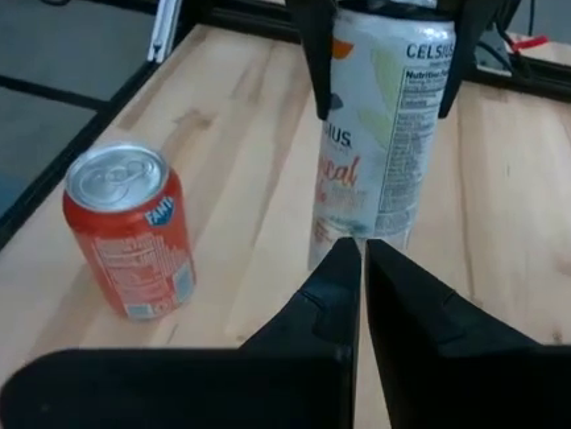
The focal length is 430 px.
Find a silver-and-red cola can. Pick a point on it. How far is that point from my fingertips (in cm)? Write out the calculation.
Where the fingertips would meet: pixel (371, 261), depth ≈ 10.9 cm
Silver-and-red cola can: pixel (123, 198), depth ≈ 23.3 cm
Forward = object depth − fingertip depth = 23.3 − 10.9 = 12.4 cm
Right of the fingertips ≈ -12.3 cm
Down from the fingertips ≈ -1.3 cm
Distance = √(forward² + right² + down²) = √(12.4² + (-12.3)² + (-1.3)²) = 17.5 cm
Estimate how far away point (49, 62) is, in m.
1.771
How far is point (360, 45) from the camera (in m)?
0.179
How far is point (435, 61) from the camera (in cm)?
18.4
